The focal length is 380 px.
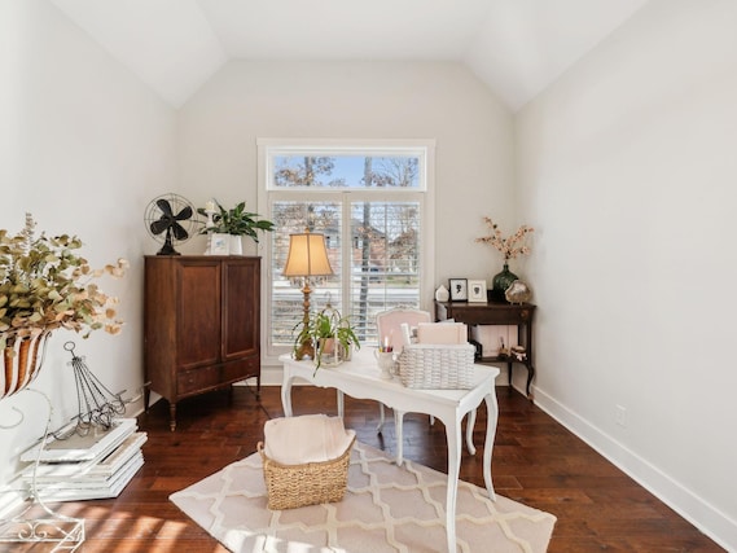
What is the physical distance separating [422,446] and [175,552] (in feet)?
5.19

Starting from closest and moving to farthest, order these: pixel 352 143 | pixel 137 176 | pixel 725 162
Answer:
pixel 725 162, pixel 137 176, pixel 352 143

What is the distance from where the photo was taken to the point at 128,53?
9.05 feet

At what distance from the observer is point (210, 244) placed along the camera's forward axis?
3180mm

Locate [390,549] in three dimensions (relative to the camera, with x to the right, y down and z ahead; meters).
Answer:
(0.09, 1.21, 1.68)

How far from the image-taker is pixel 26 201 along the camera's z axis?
1.94m

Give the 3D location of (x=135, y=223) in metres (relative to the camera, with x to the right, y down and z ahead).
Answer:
(-1.89, -0.43, 2.95)

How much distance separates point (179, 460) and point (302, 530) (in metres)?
1.08

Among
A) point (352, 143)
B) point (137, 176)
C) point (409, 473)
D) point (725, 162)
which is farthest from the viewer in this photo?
point (352, 143)

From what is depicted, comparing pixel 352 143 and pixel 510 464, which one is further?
pixel 352 143

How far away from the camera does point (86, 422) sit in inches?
89.7

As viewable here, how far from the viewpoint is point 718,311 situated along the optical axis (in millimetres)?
1866

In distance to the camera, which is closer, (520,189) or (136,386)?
(136,386)

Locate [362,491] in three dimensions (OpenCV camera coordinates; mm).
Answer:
(-40, 1186, 2080)

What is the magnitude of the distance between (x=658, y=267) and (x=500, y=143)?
2161mm

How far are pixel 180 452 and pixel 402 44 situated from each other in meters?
3.81

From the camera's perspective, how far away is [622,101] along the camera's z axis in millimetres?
2470

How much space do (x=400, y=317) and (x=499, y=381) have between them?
172cm

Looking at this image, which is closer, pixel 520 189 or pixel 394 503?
pixel 394 503

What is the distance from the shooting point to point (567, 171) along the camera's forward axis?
304 centimetres

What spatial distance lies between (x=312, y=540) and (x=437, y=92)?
3.84 m

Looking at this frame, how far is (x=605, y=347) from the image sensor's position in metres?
2.63

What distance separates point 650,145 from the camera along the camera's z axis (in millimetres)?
2245
